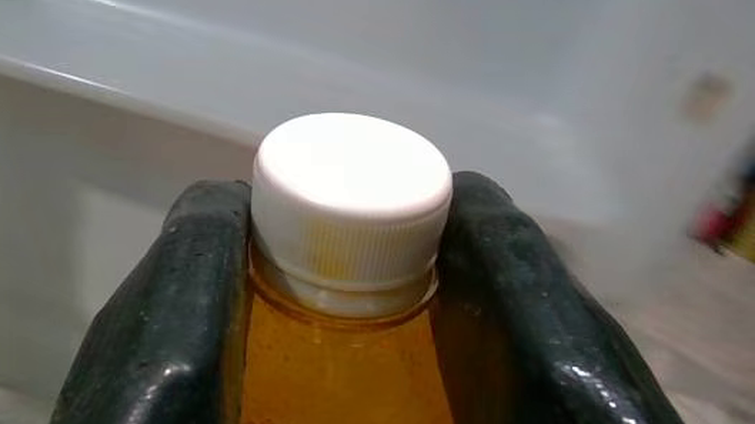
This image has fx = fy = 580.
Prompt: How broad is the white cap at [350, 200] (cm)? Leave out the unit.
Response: 2.6

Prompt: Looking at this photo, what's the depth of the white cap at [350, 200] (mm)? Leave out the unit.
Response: 73

